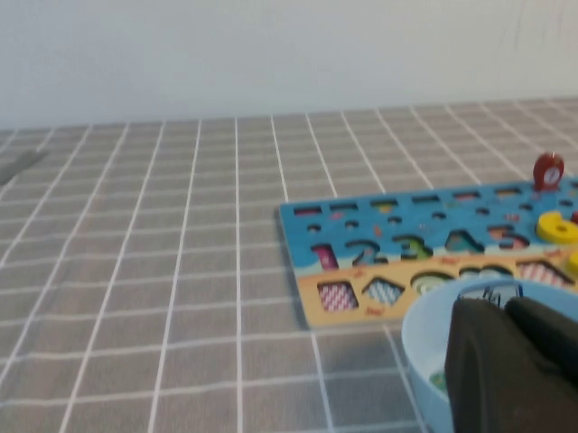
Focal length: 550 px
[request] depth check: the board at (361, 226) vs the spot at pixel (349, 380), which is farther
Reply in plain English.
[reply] Of the pair the board at (361, 226) and the spot at pixel (349, 380), the one farther out is the board at (361, 226).
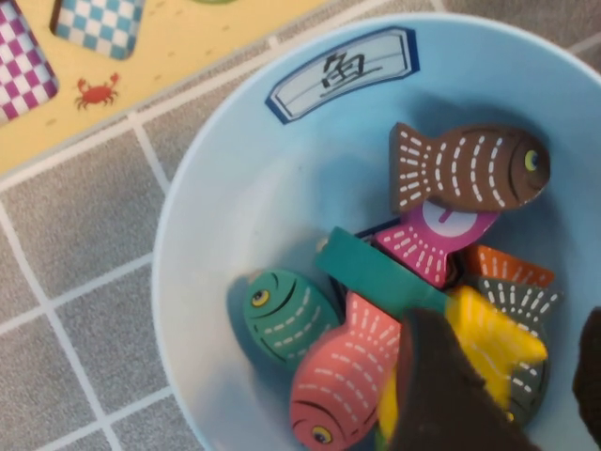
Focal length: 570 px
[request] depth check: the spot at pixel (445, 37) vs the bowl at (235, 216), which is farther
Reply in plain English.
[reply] Of the pair the spot at pixel (445, 37) and the bowl at (235, 216), the one farther out is the bowl at (235, 216).
